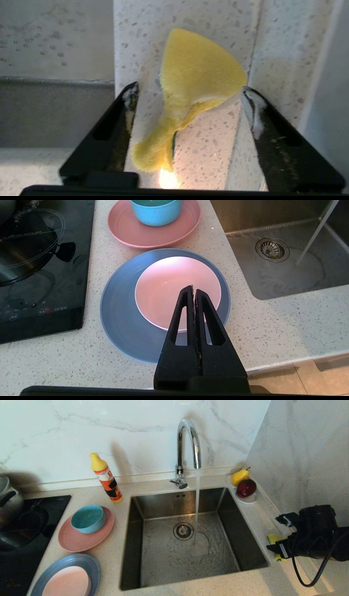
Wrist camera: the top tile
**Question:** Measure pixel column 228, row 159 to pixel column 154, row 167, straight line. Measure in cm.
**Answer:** That's roughly 6.3 cm.

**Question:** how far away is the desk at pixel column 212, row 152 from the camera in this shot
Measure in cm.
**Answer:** Somewhere near 14.0 cm.

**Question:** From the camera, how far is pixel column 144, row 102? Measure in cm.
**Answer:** Roughly 12.5 cm.

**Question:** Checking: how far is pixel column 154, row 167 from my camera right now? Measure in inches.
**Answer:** Depth: 4.9 in.

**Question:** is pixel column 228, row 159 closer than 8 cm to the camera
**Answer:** No

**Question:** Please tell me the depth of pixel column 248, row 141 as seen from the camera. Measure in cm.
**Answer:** It's roughly 12.0 cm from the lens.

